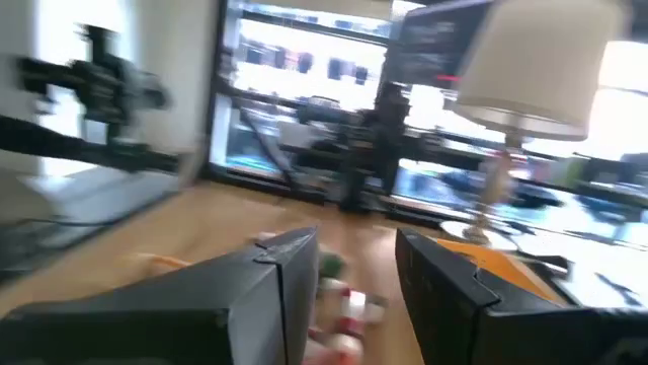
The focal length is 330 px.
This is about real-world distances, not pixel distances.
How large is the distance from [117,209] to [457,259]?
0.597 meters

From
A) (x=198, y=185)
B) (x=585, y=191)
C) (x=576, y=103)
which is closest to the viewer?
(x=576, y=103)

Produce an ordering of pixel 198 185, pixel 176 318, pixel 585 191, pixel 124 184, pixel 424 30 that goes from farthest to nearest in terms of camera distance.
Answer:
pixel 585 191 > pixel 424 30 > pixel 198 185 > pixel 124 184 > pixel 176 318

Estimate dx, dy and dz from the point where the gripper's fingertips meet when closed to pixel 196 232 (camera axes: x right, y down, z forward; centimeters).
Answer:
(-22.1, 5.8, 41.2)

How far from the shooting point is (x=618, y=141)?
2.150 metres

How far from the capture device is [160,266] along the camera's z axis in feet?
1.219

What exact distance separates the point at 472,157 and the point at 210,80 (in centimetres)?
88.4

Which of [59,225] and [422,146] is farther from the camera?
[422,146]

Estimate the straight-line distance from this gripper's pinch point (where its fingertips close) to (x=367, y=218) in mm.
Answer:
625

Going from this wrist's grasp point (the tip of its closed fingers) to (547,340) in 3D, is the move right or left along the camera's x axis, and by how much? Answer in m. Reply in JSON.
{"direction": "right", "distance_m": 0.018}

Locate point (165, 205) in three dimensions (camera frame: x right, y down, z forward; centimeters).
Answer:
(-29.5, 3.8, 58.9)

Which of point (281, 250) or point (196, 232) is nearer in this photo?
point (281, 250)

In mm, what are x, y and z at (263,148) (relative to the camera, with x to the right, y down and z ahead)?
(-151, -82, 758)

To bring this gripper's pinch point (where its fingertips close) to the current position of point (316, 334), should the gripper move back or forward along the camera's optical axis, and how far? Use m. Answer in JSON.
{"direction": "forward", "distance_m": 0.239}

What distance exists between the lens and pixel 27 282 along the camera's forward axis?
34.6 centimetres

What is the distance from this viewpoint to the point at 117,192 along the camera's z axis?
1.974ft

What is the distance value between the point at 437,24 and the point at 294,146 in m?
0.769

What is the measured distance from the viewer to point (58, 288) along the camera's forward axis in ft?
1.139

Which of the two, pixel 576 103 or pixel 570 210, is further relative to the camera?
pixel 570 210

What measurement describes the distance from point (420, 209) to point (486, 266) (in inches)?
12.57

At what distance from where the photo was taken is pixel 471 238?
2.108 ft

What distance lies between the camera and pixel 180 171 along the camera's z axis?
695 mm

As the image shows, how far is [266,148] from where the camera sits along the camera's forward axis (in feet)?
2.481

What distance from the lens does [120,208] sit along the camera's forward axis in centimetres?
54.5

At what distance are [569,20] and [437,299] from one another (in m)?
0.599

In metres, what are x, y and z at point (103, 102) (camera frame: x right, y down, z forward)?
(-0.411, -0.148, 0.593)
